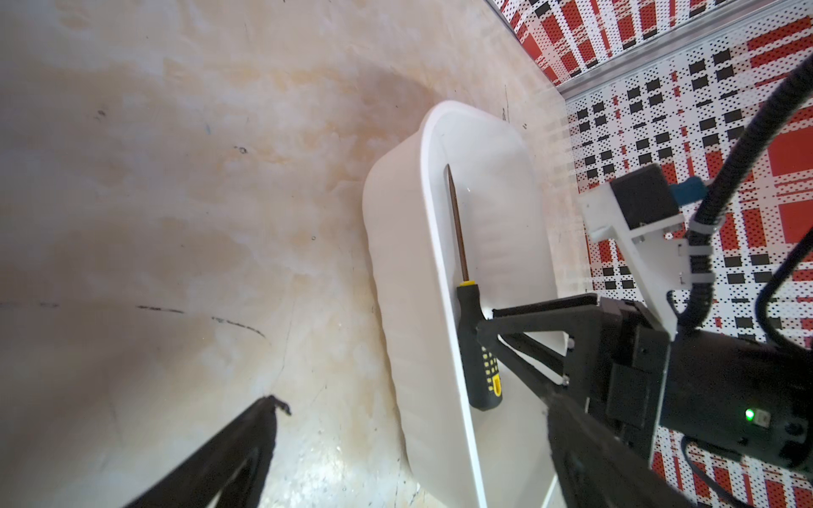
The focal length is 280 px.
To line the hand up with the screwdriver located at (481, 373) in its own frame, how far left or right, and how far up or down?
It's 2.2in right and 3.6in down in the gripper's frame.
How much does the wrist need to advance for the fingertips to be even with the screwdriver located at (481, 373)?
Something like 3.7in.
